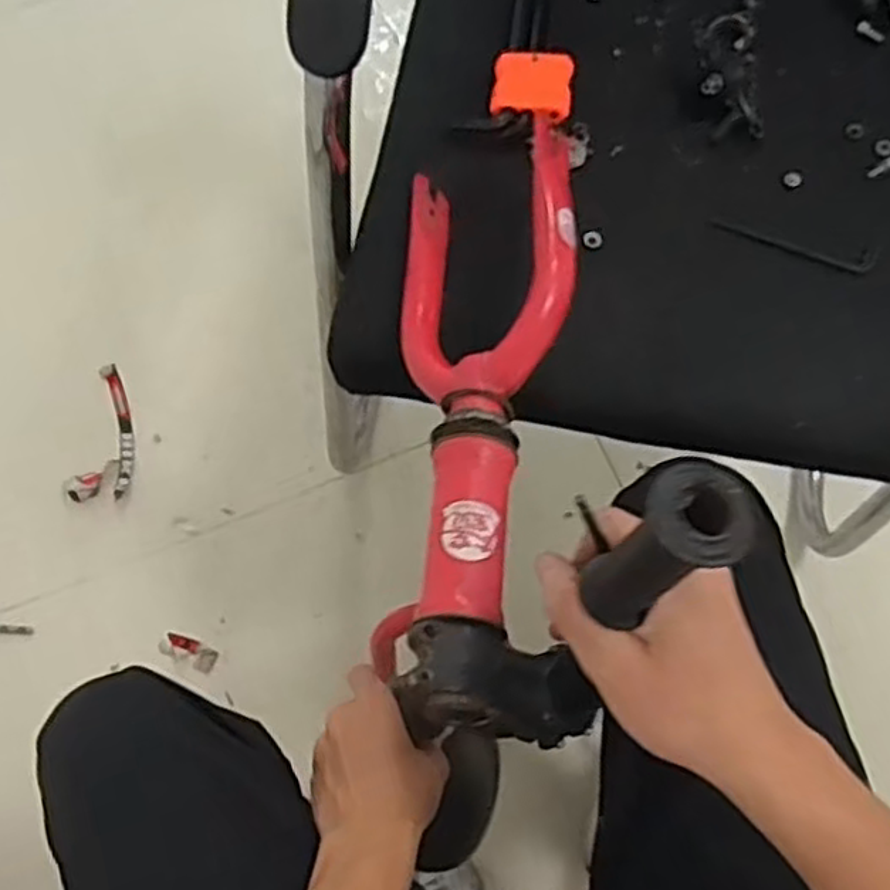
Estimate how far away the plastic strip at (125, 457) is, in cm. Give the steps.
Endpoints: (116, 365), (73, 503)
True span ≈ 17.0 cm
Apparent span = √((116 − 73)² + (503 − 365)²) = 145 px
Focal length ≈ 910 px
Distance from the camera = focal length × true span / apparent span = 910 × 17.0 / 145 = 106.7 cm
